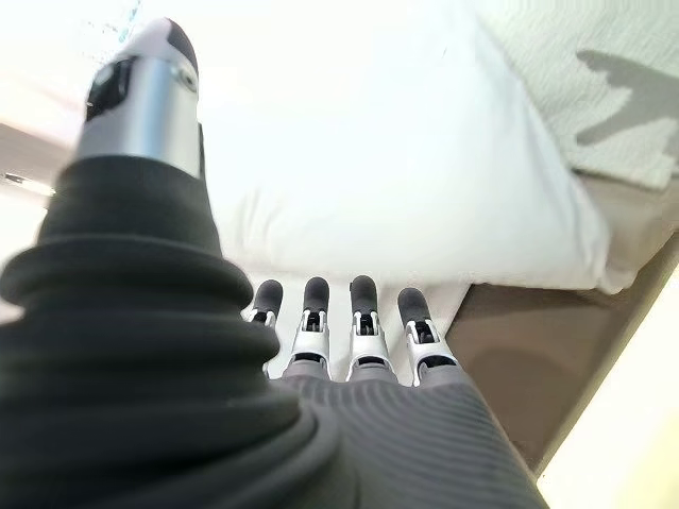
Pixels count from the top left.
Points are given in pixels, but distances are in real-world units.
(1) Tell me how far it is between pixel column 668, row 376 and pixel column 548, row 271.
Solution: Approx. 35.1 cm
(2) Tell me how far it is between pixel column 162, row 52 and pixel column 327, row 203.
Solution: Approx. 40.9 cm
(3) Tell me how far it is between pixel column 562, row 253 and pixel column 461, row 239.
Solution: Approx. 10.1 cm
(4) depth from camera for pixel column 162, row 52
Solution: Approx. 6.7 cm
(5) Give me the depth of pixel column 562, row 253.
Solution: Approx. 36.5 cm
